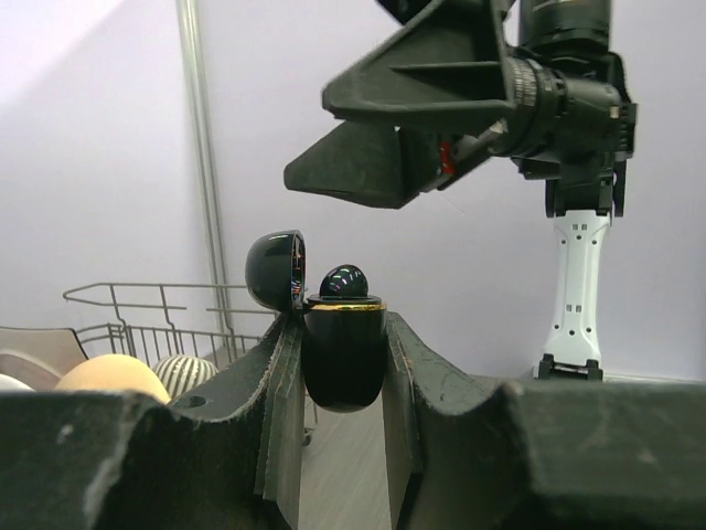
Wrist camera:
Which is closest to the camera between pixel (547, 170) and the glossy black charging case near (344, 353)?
the glossy black charging case near (344, 353)
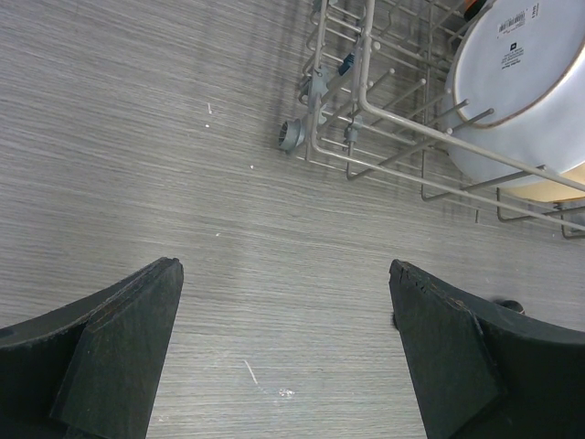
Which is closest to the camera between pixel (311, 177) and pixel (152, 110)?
pixel (152, 110)
